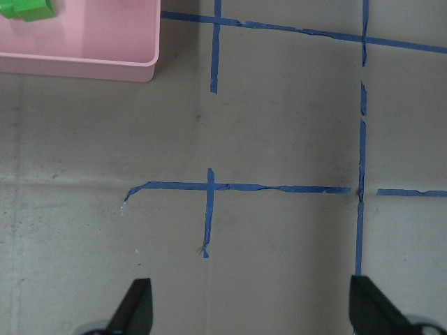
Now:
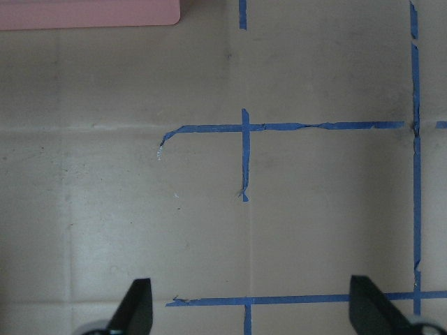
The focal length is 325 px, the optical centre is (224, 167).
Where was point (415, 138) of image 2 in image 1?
[360, 203]
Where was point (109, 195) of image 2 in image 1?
[66, 250]
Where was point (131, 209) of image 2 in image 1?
[89, 264]
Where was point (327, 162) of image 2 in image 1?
[283, 222]
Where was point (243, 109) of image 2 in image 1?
[209, 169]
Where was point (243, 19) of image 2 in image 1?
[214, 84]
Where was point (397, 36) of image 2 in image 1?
[348, 111]
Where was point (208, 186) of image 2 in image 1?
[170, 242]
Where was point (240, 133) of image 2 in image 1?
[205, 192]
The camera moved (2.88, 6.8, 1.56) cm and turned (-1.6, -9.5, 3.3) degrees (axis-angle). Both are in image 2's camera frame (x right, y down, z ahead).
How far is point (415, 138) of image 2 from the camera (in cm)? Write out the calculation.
Match in image 1: (360, 203)
Lens distortion: small
Corrected for the turn = (360, 203) rotated by (1.6, 9.5, -3.3) degrees = (430, 186)
Parallax in y = 186 - 138 = 48 px
Pixels from centre = 186 - 167 = 19 px
Depth = (focal length * move down - pixels from centre * move ahead) / parallax = (325 * 6.8 - 19 * 1.56) / 48 = (2210 - 29.64) / 48 = 2180.36 / 48 = 45.4 cm
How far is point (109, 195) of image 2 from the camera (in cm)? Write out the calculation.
Match in image 1: (66, 250)
Lens distortion: small
Corrected for the turn = (66, 250) rotated by (1.6, 9.5, -3.3) degrees = (133, 242)
Parallax in y = 242 - 195 = 47 px
Pixels from centre = 242 - 167 = 75 px
Depth = (focal length * move down - pixels from centre * move ahead) / parallax = (325 * 6.8 - 75 * 1.56) / 47 = (2210 - 117) / 47 = 2093 / 47 = 44.5 cm
